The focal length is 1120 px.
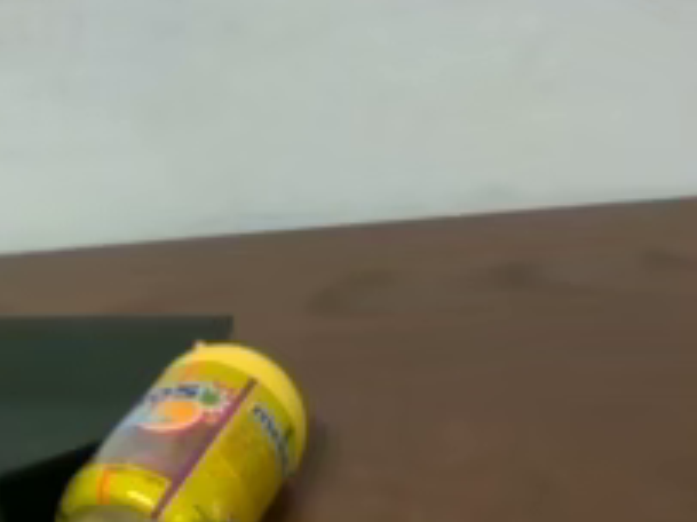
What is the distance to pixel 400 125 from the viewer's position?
62.4 centimetres

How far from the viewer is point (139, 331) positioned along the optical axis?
541mm

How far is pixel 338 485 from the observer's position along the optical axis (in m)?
0.413

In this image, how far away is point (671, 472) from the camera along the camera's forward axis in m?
0.406

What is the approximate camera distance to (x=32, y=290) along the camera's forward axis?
59.7 centimetres

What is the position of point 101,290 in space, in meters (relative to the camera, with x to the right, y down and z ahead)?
(-0.131, 0.016, 0.590)

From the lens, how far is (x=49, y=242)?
64.9cm

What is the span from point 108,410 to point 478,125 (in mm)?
272

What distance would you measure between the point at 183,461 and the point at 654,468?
178mm

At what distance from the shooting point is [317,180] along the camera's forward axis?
2.084ft

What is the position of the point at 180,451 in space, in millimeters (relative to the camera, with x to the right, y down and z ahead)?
(-52, 60, 343)

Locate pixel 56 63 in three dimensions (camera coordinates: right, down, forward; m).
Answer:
(-0.156, -0.104, 0.606)

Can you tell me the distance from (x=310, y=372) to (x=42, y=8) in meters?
0.250

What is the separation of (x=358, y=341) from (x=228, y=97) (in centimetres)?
17.5

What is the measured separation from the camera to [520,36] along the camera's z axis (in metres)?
0.604

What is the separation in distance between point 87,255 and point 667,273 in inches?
12.48

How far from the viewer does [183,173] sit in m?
0.633
